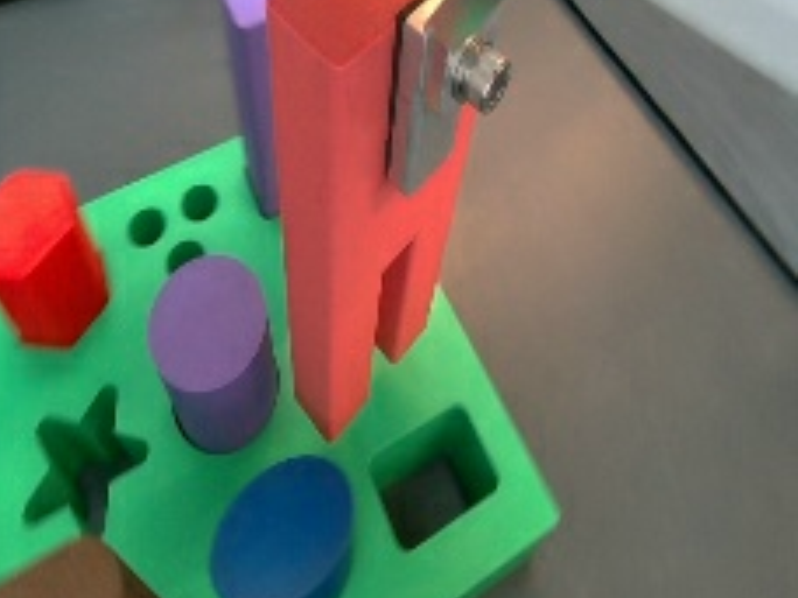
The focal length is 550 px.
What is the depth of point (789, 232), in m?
0.355
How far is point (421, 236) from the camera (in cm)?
19.5
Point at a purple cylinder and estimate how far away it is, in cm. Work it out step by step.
Position in the image: (208, 330)
Opposite edges: (158, 366), (271, 343)
Size in the image = sqrt((271 - 158)^2 + (366 - 343)^2) = 115 px
Physical size ≈ 4.6 cm
Depth = focal length * physical size / size in the image = 550 * 4.6 / 115 = 22.0 cm
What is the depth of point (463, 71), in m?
0.112
